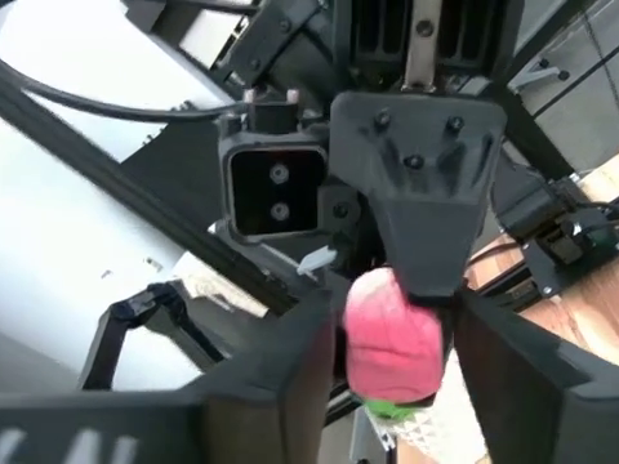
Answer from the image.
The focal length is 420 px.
How far do you reckon the spot at pixel x=577, y=67 is from the spot at pixel x=208, y=44? Give it in feet. Digits only. 9
Determine the distance from the spot at pixel x=129, y=52 to the spot at pixel x=84, y=267. Give it in feet. Digits only. 5
Estimate, in the real 3D scene, the distance from the spot at pixel x=12, y=168 to the spot at pixel x=613, y=44. Give it in feet. Digits only. 13
In this picture, how far from the camera is the spot at pixel x=156, y=85? Give it in feet. Digits only. 11
Depth-wise, which is further back, the spot at pixel x=12, y=168 or the spot at pixel x=613, y=44? spot at pixel x=12, y=168
I'm trying to tell which is farther from the camera, the spot at pixel x=577, y=67 or the spot at pixel x=84, y=267. spot at pixel x=84, y=267
Camera distance of the spot at pixel x=208, y=44? Give it in feet. Digits only. 11
